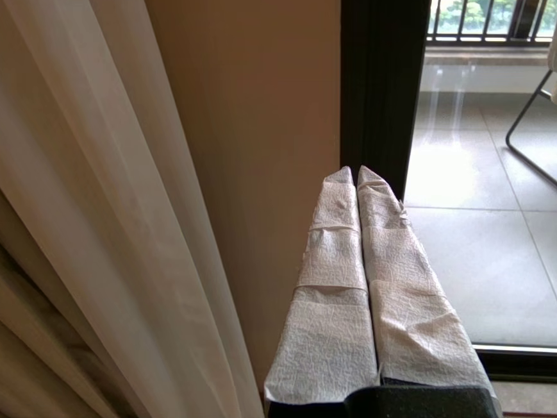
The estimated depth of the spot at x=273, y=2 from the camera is 16.0 in.
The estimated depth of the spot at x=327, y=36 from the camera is 16.8 in.
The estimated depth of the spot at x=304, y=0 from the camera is 15.9 in.
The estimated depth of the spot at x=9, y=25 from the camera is 13.6 in.
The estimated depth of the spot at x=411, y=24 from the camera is 17.0 in.
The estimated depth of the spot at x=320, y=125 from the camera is 19.8 in.
